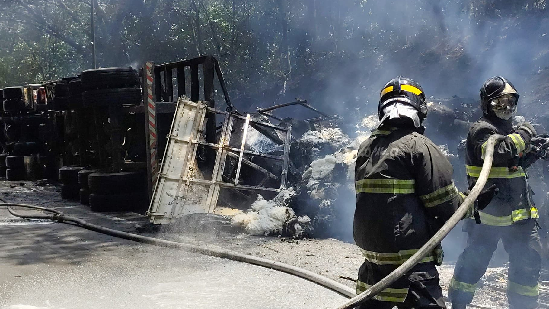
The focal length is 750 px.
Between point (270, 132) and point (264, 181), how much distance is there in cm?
92

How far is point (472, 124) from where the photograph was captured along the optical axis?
5501 mm

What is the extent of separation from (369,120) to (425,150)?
287 inches

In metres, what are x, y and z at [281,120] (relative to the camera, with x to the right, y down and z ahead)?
(0.10, -0.57, 12.43)

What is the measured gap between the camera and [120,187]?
12.3 meters

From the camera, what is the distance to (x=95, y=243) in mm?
9340

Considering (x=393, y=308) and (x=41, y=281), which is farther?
(x=41, y=281)

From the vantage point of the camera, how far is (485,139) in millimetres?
5477

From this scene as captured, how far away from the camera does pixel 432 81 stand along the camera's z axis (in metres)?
18.3

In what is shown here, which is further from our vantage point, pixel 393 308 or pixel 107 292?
pixel 107 292

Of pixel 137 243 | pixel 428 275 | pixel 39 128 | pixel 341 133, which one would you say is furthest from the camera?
pixel 39 128

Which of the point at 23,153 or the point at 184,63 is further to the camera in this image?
the point at 23,153

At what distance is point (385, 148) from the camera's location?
13.8ft

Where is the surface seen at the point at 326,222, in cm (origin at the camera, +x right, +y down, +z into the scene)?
(66, 87, 977)

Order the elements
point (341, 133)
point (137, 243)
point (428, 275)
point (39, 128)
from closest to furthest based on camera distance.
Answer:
point (428, 275), point (137, 243), point (341, 133), point (39, 128)

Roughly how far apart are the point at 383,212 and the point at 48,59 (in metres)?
40.3

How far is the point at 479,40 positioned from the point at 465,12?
6653 millimetres

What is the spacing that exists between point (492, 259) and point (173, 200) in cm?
445

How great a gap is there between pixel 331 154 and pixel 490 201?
524 centimetres

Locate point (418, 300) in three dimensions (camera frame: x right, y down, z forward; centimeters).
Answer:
(75, 76, 400)

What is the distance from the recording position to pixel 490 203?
5.48 metres

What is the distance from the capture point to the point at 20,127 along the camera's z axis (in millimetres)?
18944

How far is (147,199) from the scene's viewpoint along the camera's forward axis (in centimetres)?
1238
